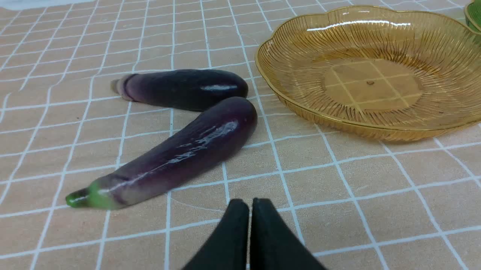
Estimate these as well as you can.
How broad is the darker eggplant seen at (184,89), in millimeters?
41
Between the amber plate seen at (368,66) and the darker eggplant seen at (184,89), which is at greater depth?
amber plate
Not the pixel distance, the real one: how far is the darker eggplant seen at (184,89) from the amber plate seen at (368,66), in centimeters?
22
